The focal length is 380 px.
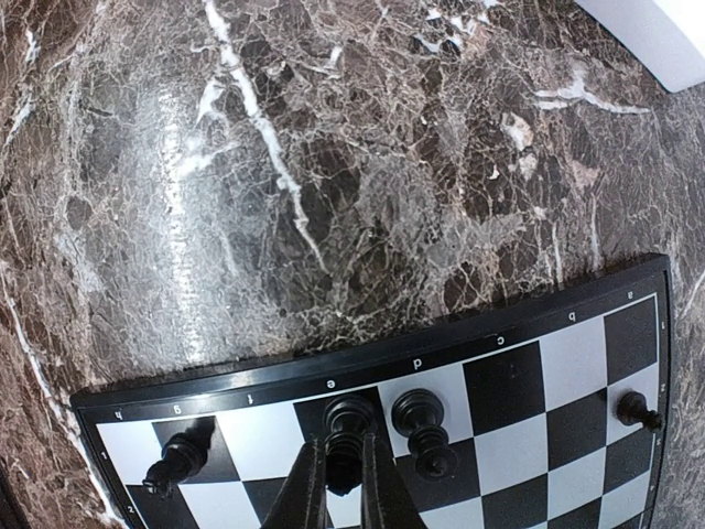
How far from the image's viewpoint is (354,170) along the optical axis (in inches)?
5.60

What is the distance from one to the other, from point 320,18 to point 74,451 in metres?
0.251

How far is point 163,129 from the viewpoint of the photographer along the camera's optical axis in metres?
0.144

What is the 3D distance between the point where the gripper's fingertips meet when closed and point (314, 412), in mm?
39

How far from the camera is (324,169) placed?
143 mm

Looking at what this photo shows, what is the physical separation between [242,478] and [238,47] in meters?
0.181

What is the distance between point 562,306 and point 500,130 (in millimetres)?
74

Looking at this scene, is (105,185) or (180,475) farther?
(105,185)

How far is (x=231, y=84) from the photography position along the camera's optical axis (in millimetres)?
142

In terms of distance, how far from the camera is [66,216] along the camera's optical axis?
0.147 m

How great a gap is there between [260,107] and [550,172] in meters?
0.123

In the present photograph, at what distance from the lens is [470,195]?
0.463 ft

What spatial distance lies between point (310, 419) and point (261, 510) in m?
0.052

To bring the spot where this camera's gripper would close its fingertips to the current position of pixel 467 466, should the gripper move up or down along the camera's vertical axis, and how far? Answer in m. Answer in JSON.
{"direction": "down", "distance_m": 0.028}

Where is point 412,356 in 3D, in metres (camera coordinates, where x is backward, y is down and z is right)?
(-0.128, 0.032, 0.025)

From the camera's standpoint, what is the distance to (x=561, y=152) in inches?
5.46

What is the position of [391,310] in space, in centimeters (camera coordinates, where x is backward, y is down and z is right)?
(-14.5, 1.7, 1.9)

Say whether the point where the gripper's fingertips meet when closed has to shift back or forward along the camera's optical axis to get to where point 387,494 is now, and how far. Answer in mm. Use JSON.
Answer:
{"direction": "back", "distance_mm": 29}

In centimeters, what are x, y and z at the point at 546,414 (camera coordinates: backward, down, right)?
(-12.8, 6.0, 8.2)

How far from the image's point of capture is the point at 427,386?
129 mm

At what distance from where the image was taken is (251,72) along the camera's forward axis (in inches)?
5.56

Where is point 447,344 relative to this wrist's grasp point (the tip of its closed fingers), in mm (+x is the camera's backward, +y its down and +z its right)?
(-34, -24, 37)

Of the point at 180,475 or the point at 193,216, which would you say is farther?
the point at 193,216

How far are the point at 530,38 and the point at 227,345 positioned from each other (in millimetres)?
190
